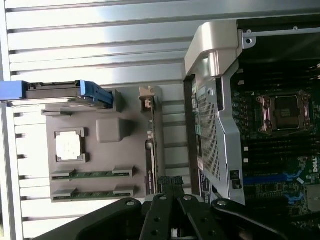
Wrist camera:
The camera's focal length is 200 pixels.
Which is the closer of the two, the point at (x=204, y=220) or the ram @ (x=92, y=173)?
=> the point at (x=204, y=220)
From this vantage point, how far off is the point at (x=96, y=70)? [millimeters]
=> 372 mm
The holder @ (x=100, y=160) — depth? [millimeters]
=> 361 mm
